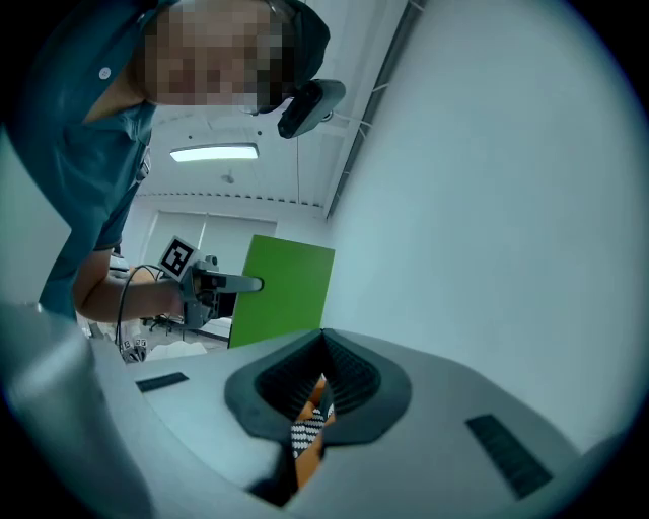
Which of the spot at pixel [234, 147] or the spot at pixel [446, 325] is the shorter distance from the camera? The spot at pixel [446, 325].
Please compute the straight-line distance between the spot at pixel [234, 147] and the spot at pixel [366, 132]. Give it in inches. ~53.0 inches.
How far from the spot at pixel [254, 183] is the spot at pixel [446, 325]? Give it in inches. ~120.1 inches.
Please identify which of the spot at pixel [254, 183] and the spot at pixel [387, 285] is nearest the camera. The spot at pixel [387, 285].
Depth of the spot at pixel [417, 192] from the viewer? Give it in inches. ~22.3 inches.
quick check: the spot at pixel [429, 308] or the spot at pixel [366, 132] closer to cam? The spot at pixel [429, 308].
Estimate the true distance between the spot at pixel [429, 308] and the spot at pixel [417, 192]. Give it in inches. ~18.4 inches.
